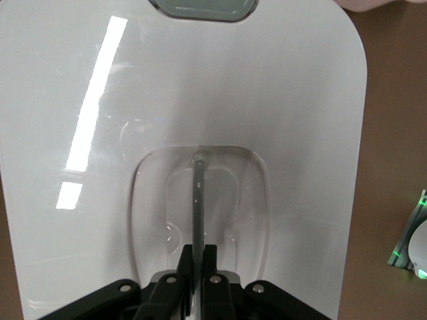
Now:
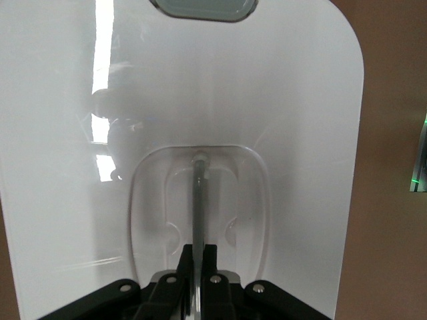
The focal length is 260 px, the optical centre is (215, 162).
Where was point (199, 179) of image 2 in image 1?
moved
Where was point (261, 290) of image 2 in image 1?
on the gripper
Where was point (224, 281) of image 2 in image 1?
on the gripper
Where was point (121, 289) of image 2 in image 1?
on the gripper
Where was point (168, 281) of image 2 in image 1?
on the gripper
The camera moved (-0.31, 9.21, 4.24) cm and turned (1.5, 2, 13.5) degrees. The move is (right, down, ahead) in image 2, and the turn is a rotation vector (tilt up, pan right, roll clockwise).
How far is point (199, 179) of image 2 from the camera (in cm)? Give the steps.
Same point in image 1: it moved, so can't triangulate
Depth ≈ 18.0 cm
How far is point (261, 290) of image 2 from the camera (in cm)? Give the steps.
Same point in image 1: it moves with the camera, so can't triangulate
Depth ≈ 10.7 cm
